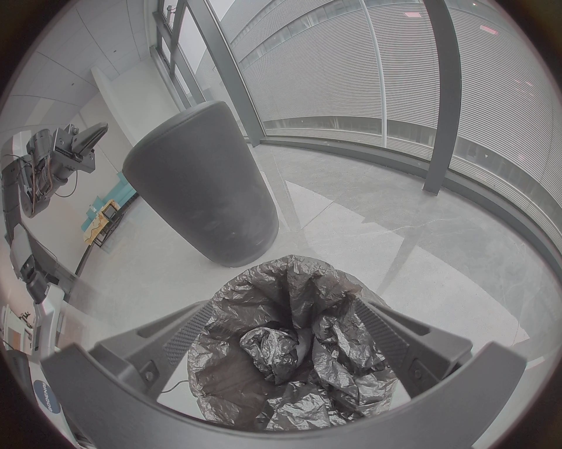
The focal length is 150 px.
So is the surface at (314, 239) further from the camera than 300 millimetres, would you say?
Yes

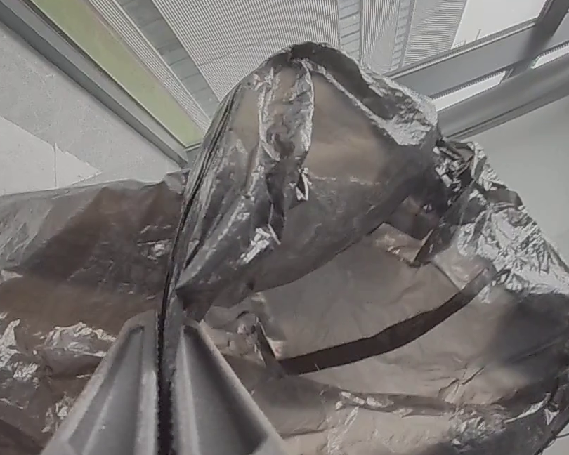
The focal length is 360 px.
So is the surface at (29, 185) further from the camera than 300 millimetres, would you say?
Yes

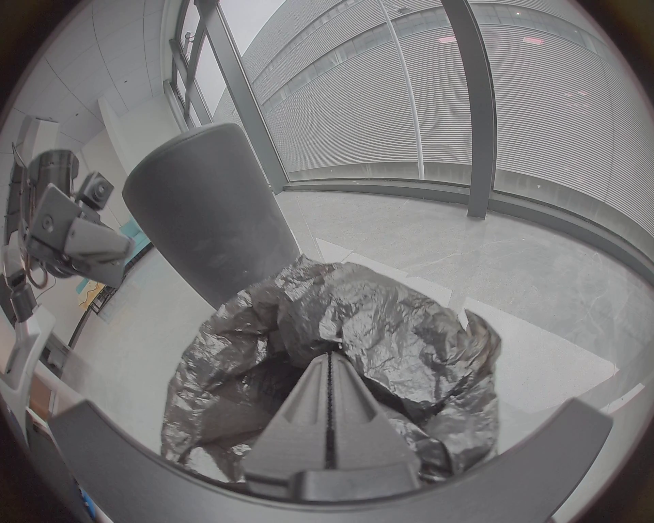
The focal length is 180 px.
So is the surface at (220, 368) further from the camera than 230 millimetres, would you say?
No

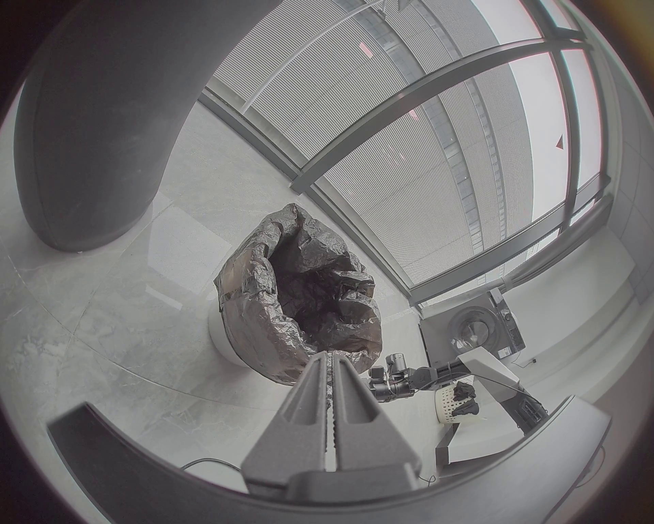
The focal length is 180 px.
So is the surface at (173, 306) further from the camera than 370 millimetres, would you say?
No

